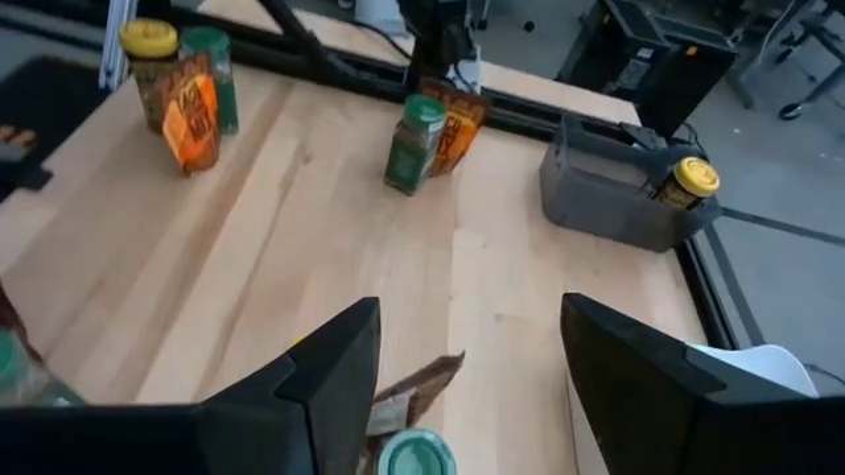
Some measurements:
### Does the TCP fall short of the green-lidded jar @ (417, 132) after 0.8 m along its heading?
no

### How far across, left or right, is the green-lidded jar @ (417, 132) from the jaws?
From here, 19 mm to the left.

